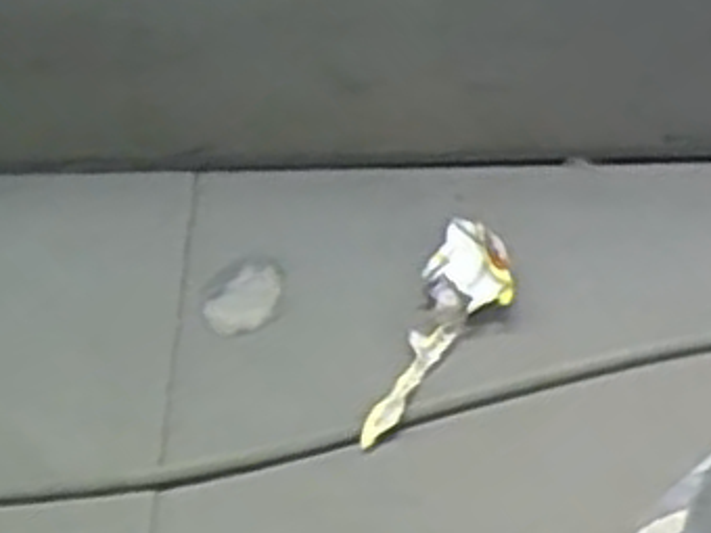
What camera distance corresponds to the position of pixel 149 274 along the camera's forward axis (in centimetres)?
123.1

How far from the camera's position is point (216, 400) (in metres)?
1.107

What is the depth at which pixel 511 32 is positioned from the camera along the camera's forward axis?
1241 mm

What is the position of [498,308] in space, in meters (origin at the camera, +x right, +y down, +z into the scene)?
(0.125, 0.037, 1.157)

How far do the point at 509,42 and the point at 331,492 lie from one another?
0.464m

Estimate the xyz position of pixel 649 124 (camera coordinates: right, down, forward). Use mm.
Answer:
(280, -135, 1262)

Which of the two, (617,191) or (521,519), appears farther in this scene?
(617,191)

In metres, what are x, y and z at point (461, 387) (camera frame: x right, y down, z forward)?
(0.089, 0.102, 1.112)

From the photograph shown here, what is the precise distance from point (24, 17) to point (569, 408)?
1.831 feet

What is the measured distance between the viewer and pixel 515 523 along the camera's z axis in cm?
104.5

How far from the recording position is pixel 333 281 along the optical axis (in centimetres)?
120.0

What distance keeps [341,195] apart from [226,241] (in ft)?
0.394

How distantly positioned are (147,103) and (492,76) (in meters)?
0.322

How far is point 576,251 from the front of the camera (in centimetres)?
120.9

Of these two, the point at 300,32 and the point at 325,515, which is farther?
the point at 300,32

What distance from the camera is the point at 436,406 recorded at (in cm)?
109.7

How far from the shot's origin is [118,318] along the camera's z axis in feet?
3.995

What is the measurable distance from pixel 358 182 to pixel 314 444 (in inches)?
11.81

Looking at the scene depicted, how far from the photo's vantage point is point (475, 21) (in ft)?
4.054

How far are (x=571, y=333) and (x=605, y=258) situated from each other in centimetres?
9.2
